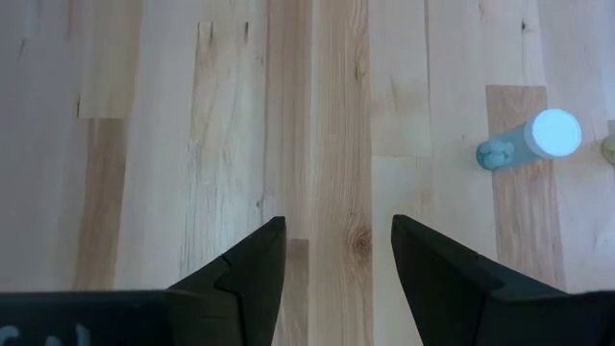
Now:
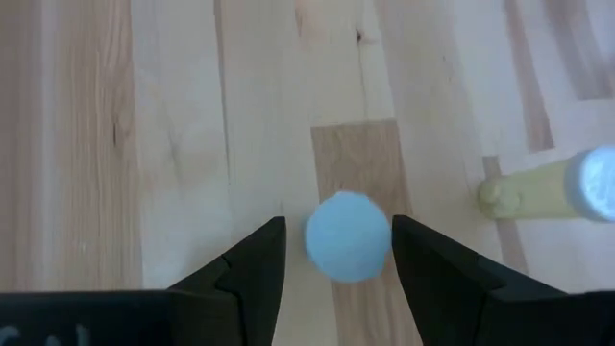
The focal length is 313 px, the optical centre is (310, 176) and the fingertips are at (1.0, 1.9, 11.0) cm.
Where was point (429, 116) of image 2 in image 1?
[570, 87]
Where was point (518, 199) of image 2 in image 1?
out of view
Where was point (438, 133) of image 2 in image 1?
[576, 99]
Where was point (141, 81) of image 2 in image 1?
[373, 40]
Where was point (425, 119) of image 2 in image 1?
[567, 89]
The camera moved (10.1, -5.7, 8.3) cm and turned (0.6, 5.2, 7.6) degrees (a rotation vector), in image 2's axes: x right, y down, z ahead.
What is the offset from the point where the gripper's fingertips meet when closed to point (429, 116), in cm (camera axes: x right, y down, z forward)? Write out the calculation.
In image 1: (570, 87)
Lens distortion: small
With the camera's turn undone = (570, 87) rotated by (-0.6, -5.2, -7.6) degrees = (512, 67)
Parallax in x = 512 - 429 = 83 px
Pixels from centre = 512 - 310 = 202 px
Depth = (focal length * move right - pixels from centre * move ahead) / parallax = (313 * 10.1 - 202 * 8.3) / 83 = (3161.3 - 1676.6) / 83 = 1484.7 / 83 = 17.9 cm
Right of the camera = (x - centre x) * depth / focal length = (429 - 310) * 17.9 / 313 = 6.8 cm
Down from the camera = (y - centre y) * depth / focal length = (116 - 176) * 17.9 / 313 = -3.4 cm
Offset = (right, down, depth) - fingertips = (6.8, -3.4, 17.9) - (1.0, 1.9, 11.0) = (5.8, -5.3, 6.9) cm
Would the fingertips close on that exact spot? no
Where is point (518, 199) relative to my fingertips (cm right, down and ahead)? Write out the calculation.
In image 1: out of view, so can't triangulate
Depth ~ 14.0 cm
Right of the camera = (x - centre x) * depth / focal length = (518 - 310) * 14.0 / 313 = 9.3 cm
Down from the camera = (y - centre y) * depth / focal length = (199 - 176) * 14.0 / 313 = 1.0 cm
Offset = (right, down, depth) - fingertips = (9.3, 1.0, 14.0) - (1.0, 1.9, 11.0) = (8.3, -0.9, 3.0) cm
Would the fingertips close on that exact spot? no
